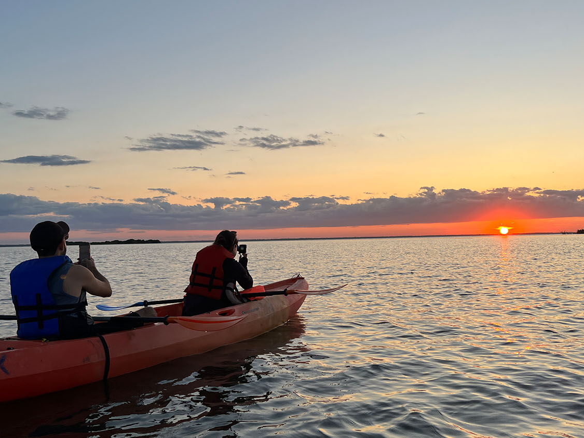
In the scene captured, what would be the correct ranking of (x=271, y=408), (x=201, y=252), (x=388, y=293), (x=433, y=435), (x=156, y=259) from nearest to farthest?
(x=433, y=435), (x=271, y=408), (x=201, y=252), (x=388, y=293), (x=156, y=259)

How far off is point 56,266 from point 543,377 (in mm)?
7201

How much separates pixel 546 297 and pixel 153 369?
44.6ft

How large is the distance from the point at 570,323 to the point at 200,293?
8.78 metres

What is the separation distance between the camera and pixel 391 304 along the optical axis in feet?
48.0

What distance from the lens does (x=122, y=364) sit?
7.21 meters

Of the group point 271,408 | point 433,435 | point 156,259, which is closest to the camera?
point 433,435

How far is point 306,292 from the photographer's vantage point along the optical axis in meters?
11.7

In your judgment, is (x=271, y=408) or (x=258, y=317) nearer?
(x=271, y=408)

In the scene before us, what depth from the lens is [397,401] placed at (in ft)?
19.5

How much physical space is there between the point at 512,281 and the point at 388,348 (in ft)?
49.0

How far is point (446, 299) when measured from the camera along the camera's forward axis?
15.5 m

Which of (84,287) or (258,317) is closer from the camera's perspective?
(84,287)

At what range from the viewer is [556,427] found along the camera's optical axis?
5.03m

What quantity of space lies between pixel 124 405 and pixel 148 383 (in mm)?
975

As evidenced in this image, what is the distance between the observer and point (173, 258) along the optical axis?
62133 millimetres

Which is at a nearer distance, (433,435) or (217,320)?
(433,435)

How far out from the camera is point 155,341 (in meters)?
7.82

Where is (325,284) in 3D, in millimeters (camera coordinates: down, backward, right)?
(3090, -21467, 1579)

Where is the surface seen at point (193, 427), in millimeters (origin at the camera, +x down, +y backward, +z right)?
(2430, -5249, -1152)

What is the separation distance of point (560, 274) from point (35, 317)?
25299 mm

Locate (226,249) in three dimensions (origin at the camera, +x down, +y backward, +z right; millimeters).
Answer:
(630, -9141, -1330)

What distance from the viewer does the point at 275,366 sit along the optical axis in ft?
26.2
